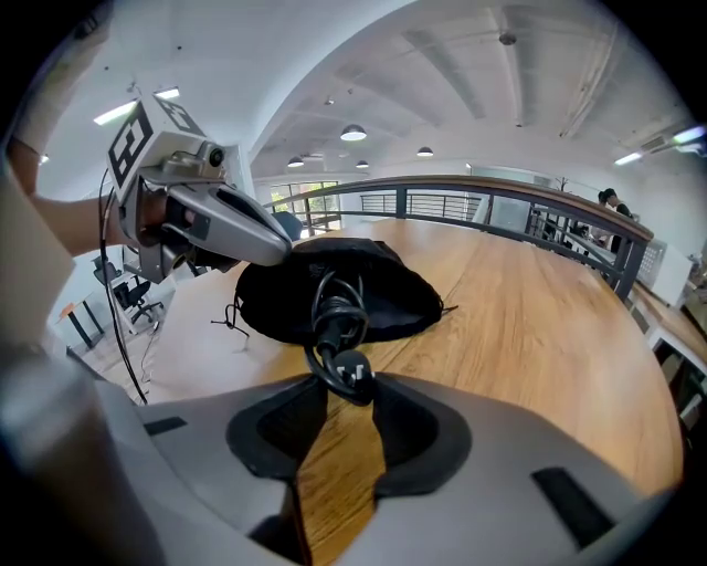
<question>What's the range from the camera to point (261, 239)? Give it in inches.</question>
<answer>4.4 in</answer>
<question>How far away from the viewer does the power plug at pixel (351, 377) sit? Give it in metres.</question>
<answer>0.090 m</answer>
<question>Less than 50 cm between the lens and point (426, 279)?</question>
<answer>yes</answer>
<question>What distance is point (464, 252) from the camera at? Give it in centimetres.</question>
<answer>37.9 cm</answer>
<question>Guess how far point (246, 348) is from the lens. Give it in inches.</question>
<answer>6.6 in</answer>
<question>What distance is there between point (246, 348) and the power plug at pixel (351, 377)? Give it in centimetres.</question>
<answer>14.5 cm</answer>
